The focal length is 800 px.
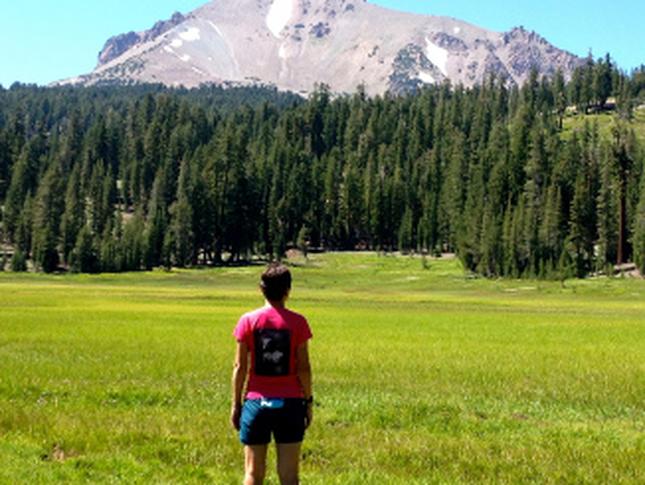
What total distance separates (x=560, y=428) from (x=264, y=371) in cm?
983

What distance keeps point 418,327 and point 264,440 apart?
1426 inches

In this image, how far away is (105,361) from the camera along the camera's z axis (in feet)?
90.0

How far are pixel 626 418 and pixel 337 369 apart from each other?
35.0 feet

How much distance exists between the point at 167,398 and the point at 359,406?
193 inches

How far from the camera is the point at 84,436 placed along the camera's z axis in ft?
51.0

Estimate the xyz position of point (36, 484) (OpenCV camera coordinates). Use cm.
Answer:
(-407, 346, 1146)

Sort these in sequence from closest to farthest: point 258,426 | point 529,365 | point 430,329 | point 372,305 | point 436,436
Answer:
point 258,426, point 436,436, point 529,365, point 430,329, point 372,305

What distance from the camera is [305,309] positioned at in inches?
2608

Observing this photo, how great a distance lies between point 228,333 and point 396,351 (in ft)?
35.3

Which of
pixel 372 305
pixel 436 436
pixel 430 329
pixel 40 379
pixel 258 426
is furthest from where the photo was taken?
pixel 372 305

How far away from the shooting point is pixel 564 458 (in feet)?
46.9

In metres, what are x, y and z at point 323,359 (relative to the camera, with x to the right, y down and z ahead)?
(0.04, 4.38, 29.73)

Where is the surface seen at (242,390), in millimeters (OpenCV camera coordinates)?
(-969, 1815, 9722)

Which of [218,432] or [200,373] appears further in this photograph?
[200,373]

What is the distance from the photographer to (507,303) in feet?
253

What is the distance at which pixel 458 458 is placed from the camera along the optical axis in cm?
1437

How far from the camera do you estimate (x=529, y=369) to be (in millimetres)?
27319

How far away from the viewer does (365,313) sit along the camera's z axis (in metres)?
58.9

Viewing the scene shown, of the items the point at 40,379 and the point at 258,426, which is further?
the point at 40,379

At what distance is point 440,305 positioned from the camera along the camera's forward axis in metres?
72.6

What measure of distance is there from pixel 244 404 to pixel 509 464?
624cm

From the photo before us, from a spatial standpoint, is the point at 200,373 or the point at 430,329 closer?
the point at 200,373
